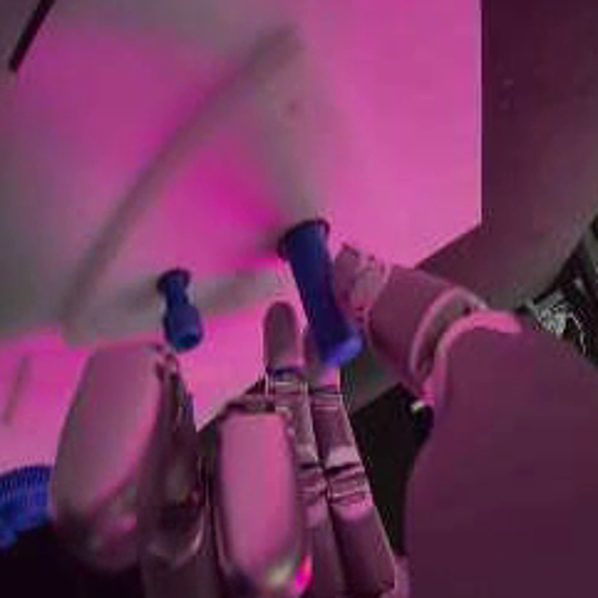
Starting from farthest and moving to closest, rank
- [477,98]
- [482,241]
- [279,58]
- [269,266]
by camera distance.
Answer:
[482,241] → [269,266] → [477,98] → [279,58]

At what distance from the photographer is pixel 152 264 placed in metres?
0.11

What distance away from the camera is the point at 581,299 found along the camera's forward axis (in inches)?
18.45

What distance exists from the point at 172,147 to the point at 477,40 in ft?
0.31

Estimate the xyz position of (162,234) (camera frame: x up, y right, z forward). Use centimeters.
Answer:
(1.7, -4.3, 10.6)

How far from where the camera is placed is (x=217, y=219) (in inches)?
4.46

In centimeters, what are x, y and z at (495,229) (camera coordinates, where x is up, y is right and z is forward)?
(4.9, 14.2, 22.4)

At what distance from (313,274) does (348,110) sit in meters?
0.05

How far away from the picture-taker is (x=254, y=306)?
0.545 ft

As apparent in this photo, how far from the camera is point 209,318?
155 mm

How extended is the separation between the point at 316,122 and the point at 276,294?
77 mm

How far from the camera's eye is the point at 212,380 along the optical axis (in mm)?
212

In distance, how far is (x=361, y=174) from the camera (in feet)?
0.42

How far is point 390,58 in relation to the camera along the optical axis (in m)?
0.09

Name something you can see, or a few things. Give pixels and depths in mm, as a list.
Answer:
- blue peg (316,291): 123 mm

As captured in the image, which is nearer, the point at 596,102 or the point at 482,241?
the point at 596,102

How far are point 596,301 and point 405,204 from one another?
0.53 meters

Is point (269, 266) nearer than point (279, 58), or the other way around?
point (279, 58)
